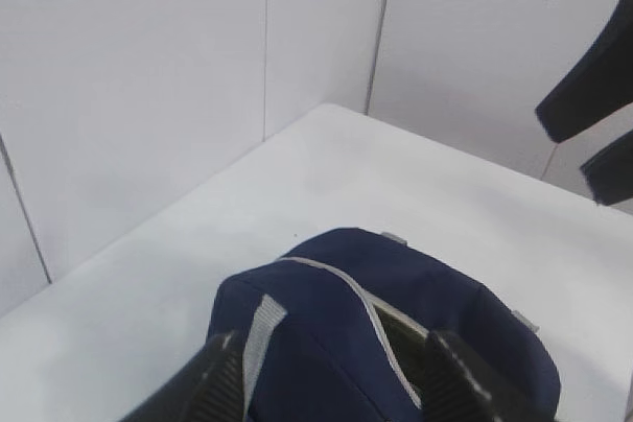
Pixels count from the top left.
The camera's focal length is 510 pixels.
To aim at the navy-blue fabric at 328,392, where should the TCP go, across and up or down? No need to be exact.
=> left 0 inches; down 3 inches
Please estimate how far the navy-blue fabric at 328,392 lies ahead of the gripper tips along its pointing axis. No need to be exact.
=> 4 inches
